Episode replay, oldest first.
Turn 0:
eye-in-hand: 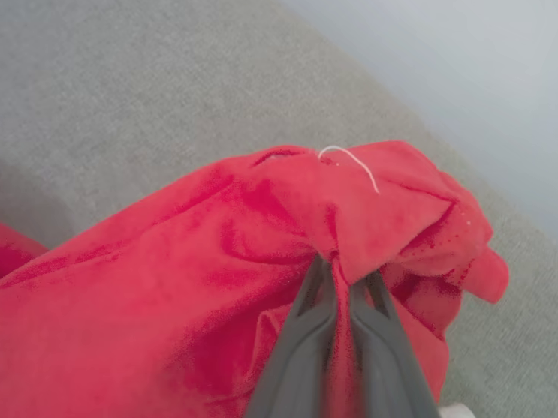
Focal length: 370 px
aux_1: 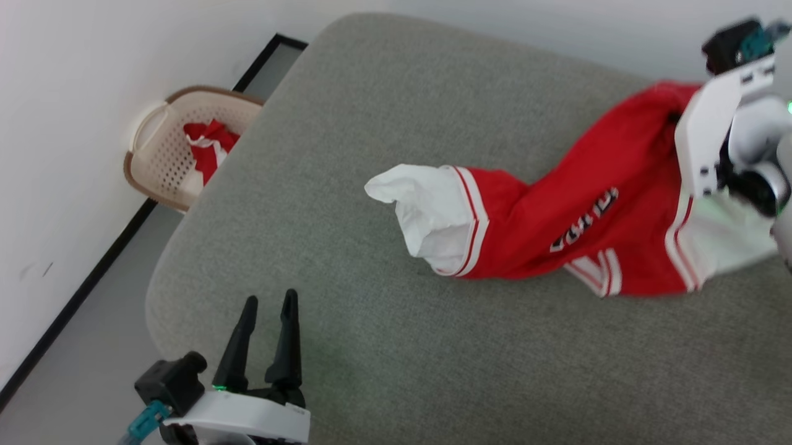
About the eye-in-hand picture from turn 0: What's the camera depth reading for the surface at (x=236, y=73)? 27.8 cm
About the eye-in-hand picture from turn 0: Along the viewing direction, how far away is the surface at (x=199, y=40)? 29.0 cm
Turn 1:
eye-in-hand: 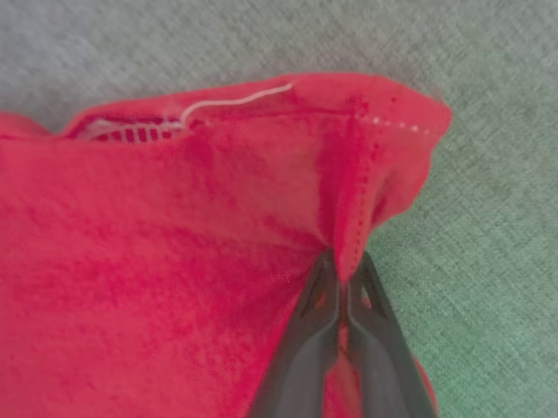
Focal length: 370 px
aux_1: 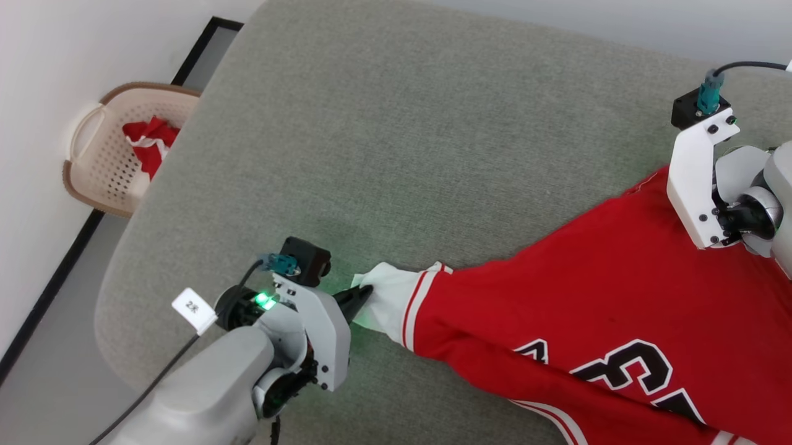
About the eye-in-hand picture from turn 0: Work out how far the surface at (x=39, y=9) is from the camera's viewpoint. 29.7 cm
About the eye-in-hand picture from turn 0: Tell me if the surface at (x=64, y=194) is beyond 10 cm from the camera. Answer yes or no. Yes
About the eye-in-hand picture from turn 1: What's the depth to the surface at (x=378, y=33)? 8.7 cm
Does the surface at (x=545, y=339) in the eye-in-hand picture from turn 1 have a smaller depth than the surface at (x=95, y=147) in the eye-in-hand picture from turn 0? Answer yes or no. Yes
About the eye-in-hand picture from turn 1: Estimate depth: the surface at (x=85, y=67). 9.5 cm
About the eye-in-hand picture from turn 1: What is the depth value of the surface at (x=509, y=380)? 10.1 cm
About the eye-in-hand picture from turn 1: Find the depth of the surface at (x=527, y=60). 8.4 cm
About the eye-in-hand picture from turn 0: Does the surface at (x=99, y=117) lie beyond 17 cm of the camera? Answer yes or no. Yes
